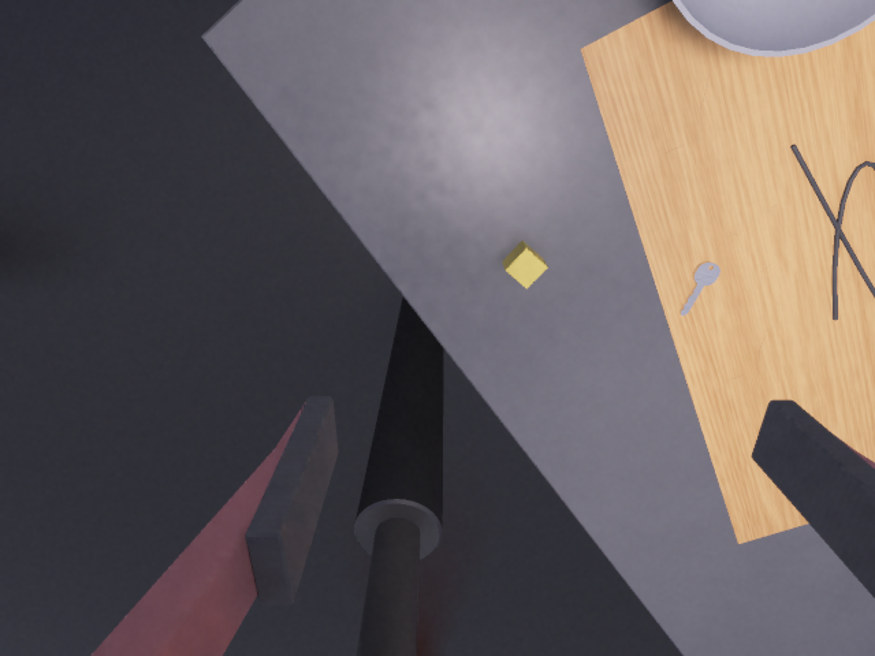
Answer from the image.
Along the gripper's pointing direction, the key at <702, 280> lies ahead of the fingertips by 27.7 centimeters.
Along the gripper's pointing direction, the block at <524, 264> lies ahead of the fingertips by 25.9 centimeters.
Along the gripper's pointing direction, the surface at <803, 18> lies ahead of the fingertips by 25.3 centimeters.
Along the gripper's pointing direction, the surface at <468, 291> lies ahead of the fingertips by 28.3 centimeters.
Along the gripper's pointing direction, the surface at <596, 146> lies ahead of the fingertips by 28.0 centimeters.
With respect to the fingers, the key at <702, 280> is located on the right.
